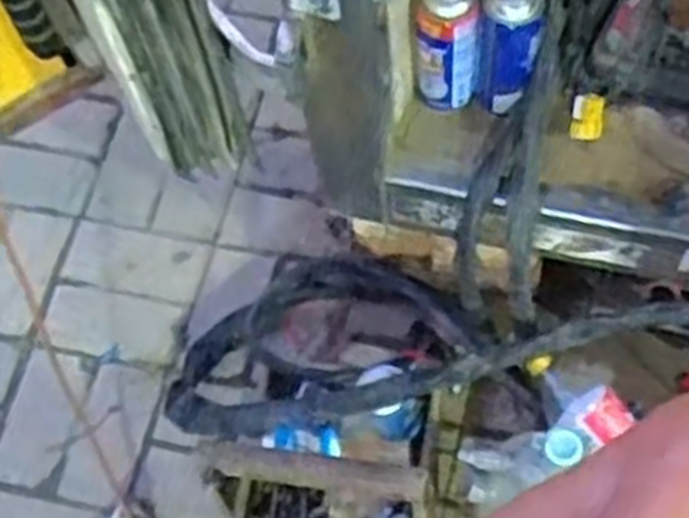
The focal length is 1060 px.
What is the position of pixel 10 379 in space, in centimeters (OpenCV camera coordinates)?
(-42.9, 15.9, 141.8)

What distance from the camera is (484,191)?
3.799 feet

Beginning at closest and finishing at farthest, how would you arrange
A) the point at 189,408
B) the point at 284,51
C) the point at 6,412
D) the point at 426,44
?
the point at 284,51 → the point at 426,44 → the point at 189,408 → the point at 6,412

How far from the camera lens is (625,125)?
3.845ft

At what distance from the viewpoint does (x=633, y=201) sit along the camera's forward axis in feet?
3.732

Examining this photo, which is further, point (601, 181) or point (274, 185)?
point (274, 185)

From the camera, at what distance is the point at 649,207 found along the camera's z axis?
112.9 cm

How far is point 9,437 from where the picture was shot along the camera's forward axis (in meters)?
1.386

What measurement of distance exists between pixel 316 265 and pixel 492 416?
0.296 metres

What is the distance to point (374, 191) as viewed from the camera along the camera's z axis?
3.971 feet

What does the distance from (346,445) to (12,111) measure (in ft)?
1.696

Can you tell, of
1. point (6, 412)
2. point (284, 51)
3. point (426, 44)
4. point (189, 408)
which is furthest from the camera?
point (6, 412)

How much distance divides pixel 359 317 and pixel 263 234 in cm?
18.6

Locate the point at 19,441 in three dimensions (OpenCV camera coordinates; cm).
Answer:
(-41.0, 23.5, 137.9)

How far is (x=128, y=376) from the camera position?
1397mm

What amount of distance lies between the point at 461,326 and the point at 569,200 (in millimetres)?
206

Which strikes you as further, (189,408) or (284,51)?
(189,408)

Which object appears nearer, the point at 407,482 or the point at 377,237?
the point at 407,482

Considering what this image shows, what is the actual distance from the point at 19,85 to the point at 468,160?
0.472 m

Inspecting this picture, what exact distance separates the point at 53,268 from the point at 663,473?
1.347 metres

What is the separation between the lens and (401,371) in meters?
1.179

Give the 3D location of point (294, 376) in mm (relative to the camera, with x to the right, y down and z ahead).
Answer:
(-58, 140, 1262)

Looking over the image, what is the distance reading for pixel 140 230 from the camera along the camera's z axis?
151.2 cm
